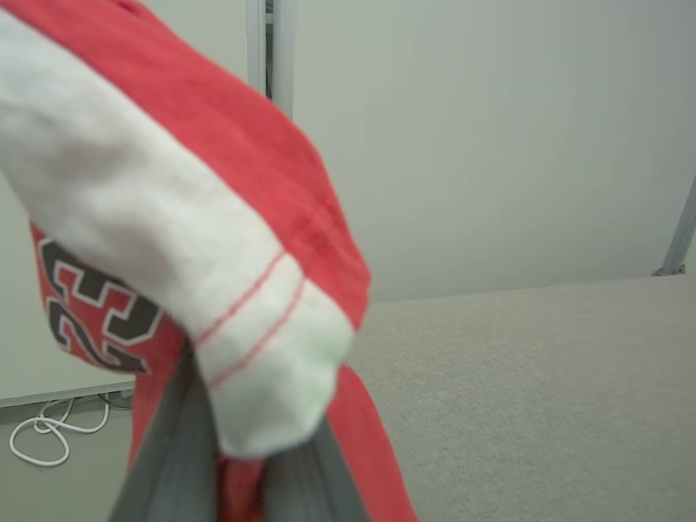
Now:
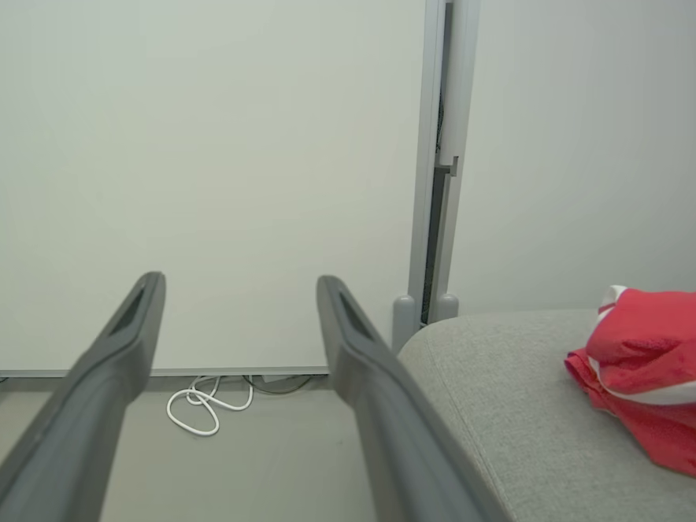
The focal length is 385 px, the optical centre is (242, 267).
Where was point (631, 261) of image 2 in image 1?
[432, 256]
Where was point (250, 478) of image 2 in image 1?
[102, 503]
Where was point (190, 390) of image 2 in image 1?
[38, 417]
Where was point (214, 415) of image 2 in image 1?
[64, 441]
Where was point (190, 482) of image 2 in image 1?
[33, 520]
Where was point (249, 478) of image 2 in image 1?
[100, 503]
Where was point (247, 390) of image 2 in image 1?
[103, 409]
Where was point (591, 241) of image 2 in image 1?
[400, 241]
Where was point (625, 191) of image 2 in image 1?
[422, 198]
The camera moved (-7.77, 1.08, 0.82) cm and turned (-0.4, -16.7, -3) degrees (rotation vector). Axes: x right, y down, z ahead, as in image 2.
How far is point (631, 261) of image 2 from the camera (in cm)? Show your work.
Match in image 1: (432, 256)
Lens distortion: too large to triangulate
Depth by eye ≈ 67.0 cm
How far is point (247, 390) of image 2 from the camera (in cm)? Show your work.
Match in image 1: (103, 409)
Lens distortion: small
With the camera's turn undone = (103, 409) rotated by (0.4, 16.7, 3) degrees = (214, 393)
Shift in x = 214 - 247 = -33 px
Pixels from centre = 214 - 242 = -28 px
Depth = (focal length × move right - pixels from centre × move ahead) / shift = (385 × (-7.77) - (-28) × 0.82) / (-33) = (-2991.45 - (-22.96)) / (-33) = -2968.49 / (-33) = 90.0 cm
